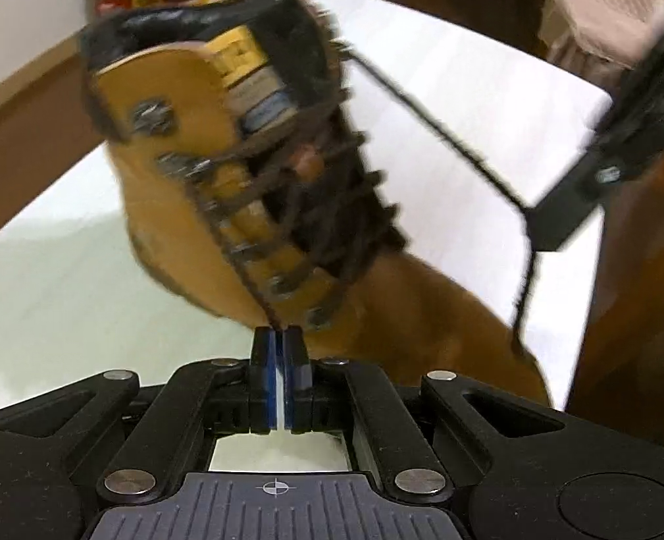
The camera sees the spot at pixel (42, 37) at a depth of 1.42 metres.
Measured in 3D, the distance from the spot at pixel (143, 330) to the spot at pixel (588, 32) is 1.51 metres.
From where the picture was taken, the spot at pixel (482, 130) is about 0.46 metres away.
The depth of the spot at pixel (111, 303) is 0.33 metres.
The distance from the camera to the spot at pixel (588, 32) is 1.23 metres.
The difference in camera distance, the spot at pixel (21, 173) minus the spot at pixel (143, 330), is 0.91 metres.
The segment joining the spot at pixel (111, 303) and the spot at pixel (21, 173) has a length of 1.22 metres.
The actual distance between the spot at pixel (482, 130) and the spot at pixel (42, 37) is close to 1.70 metres.
